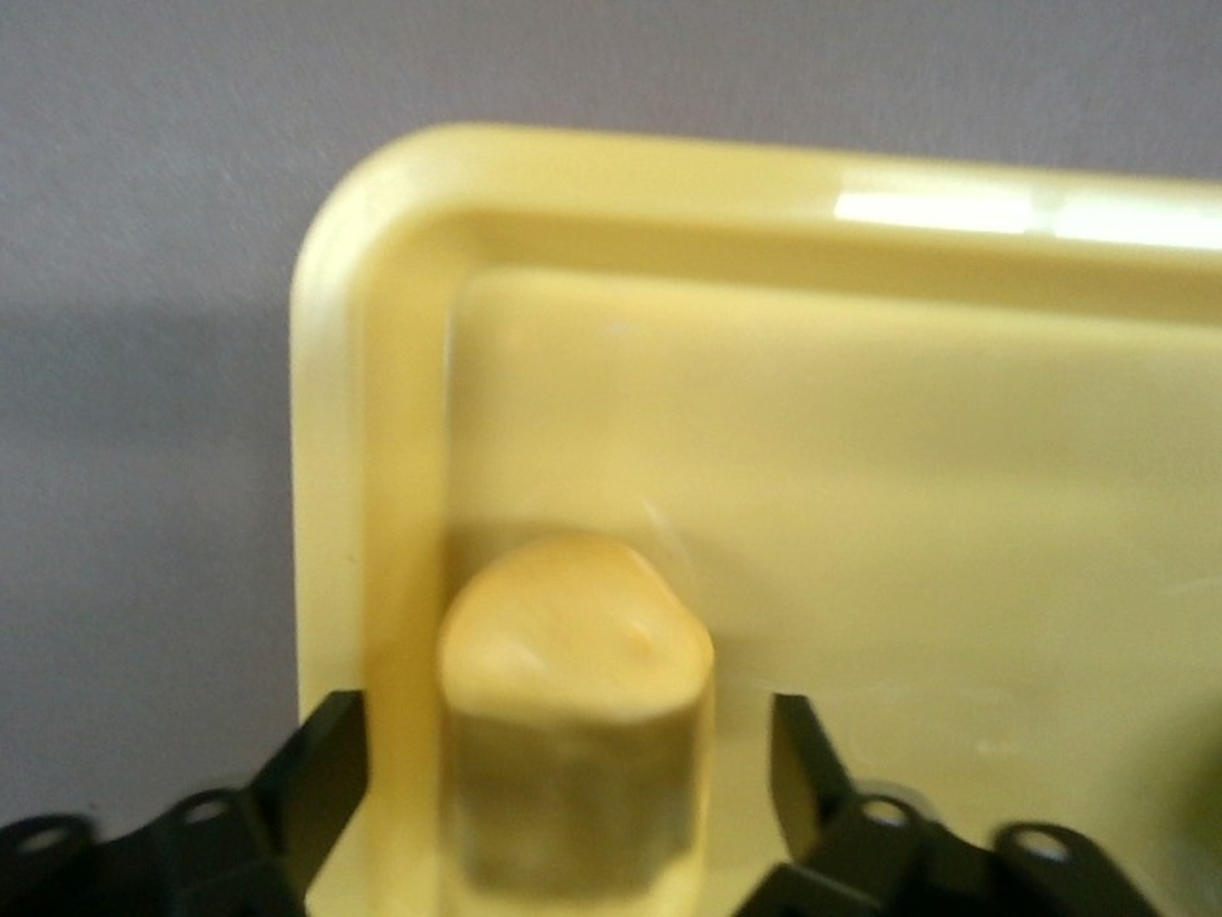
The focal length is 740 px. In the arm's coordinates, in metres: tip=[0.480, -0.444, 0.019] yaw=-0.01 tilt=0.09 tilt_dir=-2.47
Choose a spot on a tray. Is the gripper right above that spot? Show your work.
Tray: pixel (892, 402)
Spot straight below the gripper: (571, 744)
Gap right in the picture ≈ 0.073 m
Gap up in the picture ≈ 0.074 m
Picture right, in the arm's axes = (cos(yaw), sin(yaw)) = (cos(-0.01), sin(-0.01)) = (1.000, -0.010)
Picture up, in the arm's axes = (-sin(yaw), cos(yaw)) = (0.010, 1.000)
Move = gap right × picture right + gap up × picture up = 0.073 × (1.000, -0.010) + 0.074 × (0.010, 1.000) = (0.074, 0.073) m
Target = tip + move = (0.480, -0.444) + (0.074, 0.073) = (0.554, -0.371) m
Length of the move = √(0.074² + 0.073²) = 0.104 m
Lined up (within 0.02 m)? 0.104 ≥ 0.02, so no
